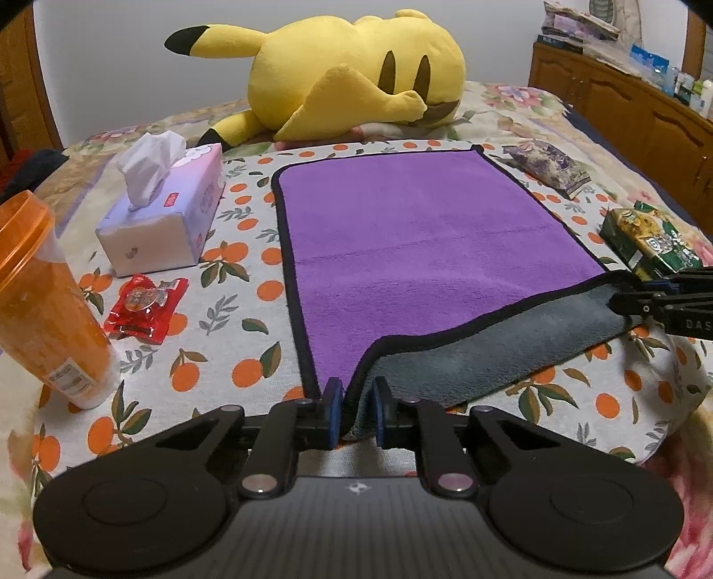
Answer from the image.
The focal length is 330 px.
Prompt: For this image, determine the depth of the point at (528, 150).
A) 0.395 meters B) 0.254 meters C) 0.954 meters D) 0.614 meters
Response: A)

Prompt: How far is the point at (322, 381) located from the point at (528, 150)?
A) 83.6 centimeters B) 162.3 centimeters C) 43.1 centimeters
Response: C)

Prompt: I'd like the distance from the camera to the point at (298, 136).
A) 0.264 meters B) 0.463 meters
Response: B)

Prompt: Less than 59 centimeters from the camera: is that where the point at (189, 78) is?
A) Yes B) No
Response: B)

